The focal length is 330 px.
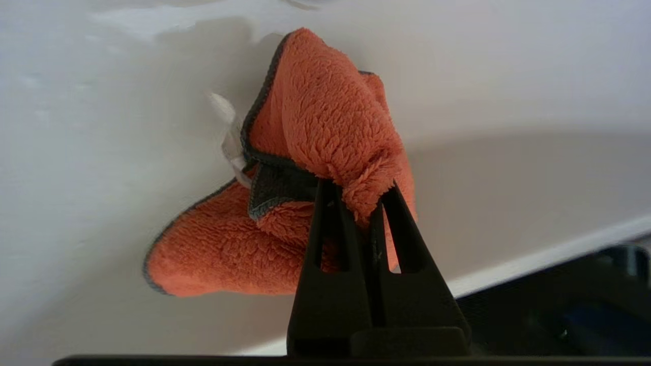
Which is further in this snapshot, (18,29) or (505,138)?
(505,138)

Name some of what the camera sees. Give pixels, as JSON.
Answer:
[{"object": "towel", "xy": [315, 132]}]

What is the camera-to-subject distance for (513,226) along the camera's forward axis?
23.0 centimetres

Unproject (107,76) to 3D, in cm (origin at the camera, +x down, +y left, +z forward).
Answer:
(-7.3, 14.4, 21.2)

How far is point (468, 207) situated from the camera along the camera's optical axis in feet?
0.801

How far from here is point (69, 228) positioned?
0.233 m

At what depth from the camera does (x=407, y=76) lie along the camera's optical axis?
10.16 inches

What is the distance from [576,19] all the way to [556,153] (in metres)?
0.111

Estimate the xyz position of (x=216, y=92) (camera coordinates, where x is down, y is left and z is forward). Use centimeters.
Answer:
(-6.8, 7.8, 23.3)

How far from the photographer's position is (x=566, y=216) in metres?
0.231

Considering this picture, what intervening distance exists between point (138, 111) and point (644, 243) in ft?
1.522

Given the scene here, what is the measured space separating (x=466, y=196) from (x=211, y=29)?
0.219 m

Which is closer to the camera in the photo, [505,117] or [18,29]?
[18,29]

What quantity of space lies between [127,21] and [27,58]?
63 millimetres

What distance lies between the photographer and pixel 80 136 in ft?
0.721

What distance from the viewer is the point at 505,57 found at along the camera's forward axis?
267 millimetres

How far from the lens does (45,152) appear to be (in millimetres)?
217
